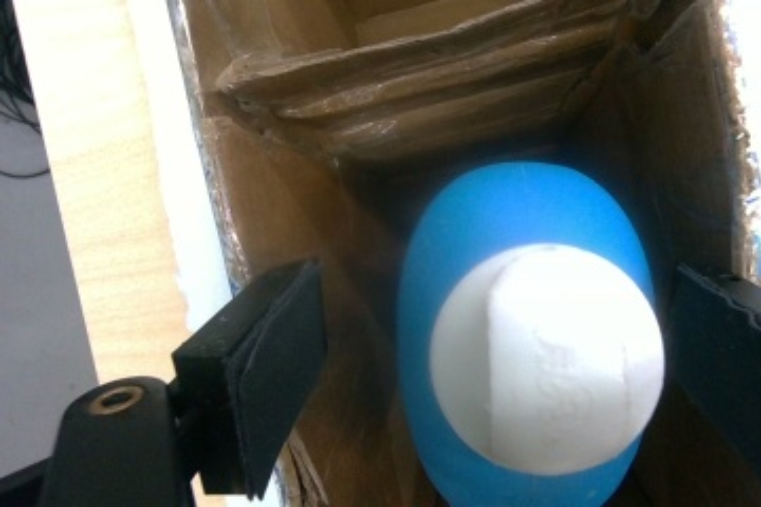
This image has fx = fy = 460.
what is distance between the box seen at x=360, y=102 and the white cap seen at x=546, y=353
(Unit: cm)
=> 9.9 cm
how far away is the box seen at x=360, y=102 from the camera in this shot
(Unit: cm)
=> 12.9 cm
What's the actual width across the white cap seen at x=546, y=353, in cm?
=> 2.9 cm
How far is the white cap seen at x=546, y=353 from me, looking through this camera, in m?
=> 0.056 m
